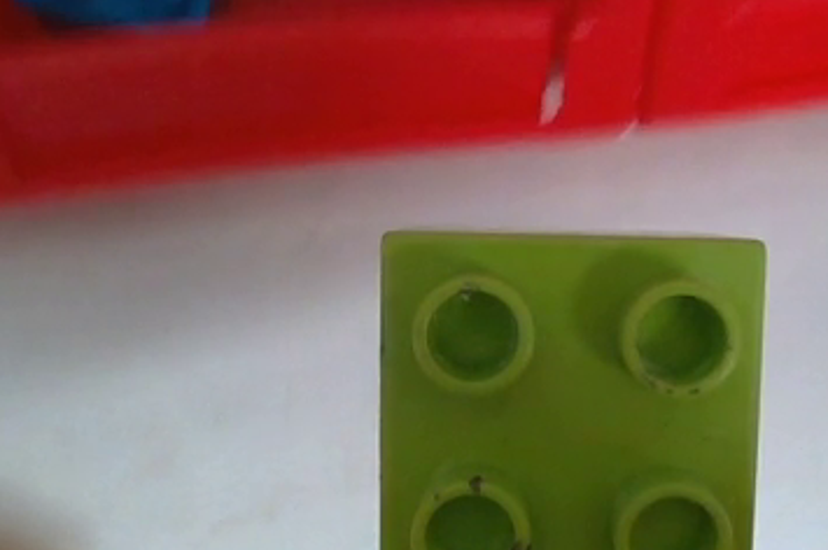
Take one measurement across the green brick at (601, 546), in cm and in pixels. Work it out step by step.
Real size ≈ 3.0 cm
Endpoints: (381, 543), (750, 549)
Size in pixels = √((750 − 381)² + (549 − 543)²) = 369 px
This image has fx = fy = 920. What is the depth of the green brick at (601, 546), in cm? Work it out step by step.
Depth = focal length × real size / size in pixels = 920 × 3.0 / 369 = 7.5 cm
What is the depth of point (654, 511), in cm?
7.5
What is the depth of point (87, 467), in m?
0.177
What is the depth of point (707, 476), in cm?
7.5
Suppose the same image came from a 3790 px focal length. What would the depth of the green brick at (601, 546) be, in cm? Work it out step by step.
Depth = focal length × real size / size in pixels = 3790 × 3.0 / 369 = 30.8 cm
